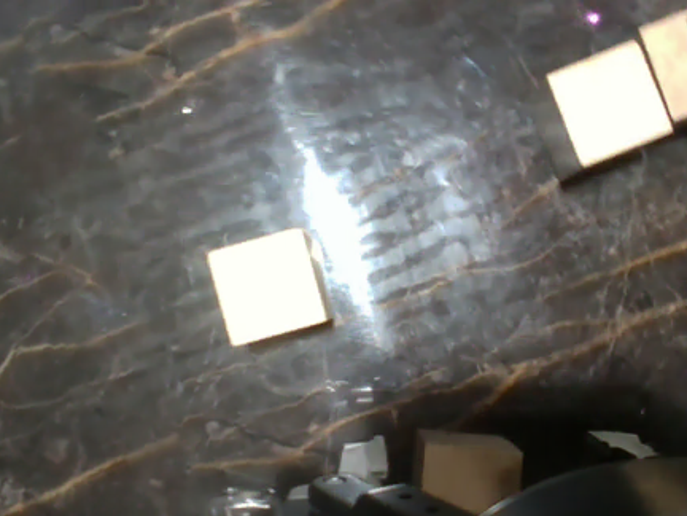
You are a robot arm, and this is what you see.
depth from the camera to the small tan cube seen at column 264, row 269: 217 mm
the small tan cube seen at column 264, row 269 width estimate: 32 mm
